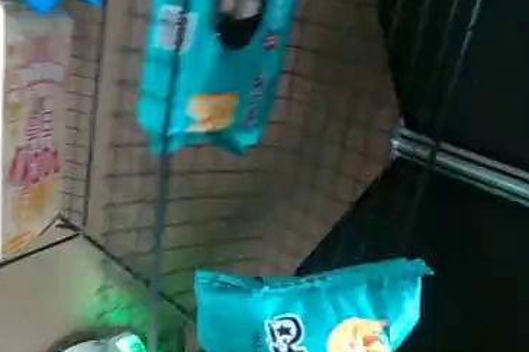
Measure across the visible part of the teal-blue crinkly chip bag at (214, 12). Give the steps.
True size ≈ 5.2 cm
Endpoints: (152, 3), (290, 24)
Size in the image = √((290 - 152)² + (24 - 3)²) = 140 px
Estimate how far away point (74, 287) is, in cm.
64.3
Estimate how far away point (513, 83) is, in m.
0.804
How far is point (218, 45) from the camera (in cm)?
20.1
